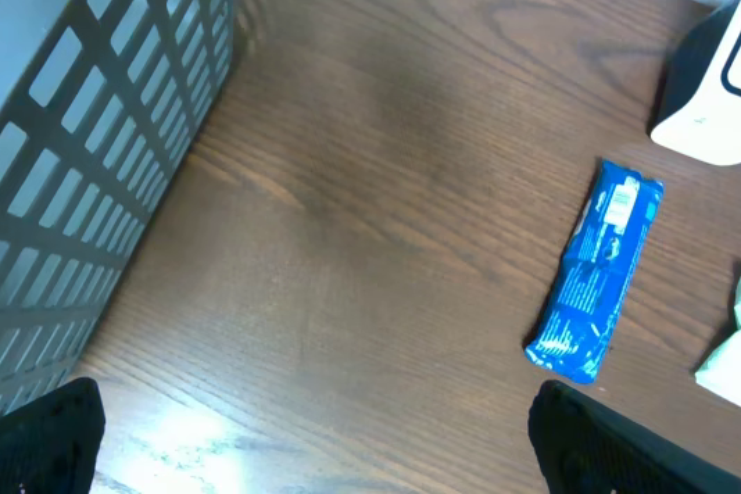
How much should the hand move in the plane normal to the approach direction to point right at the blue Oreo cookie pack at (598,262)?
right 9.3 inches / down 4.1 inches
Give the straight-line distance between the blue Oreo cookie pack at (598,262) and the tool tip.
14.4 inches
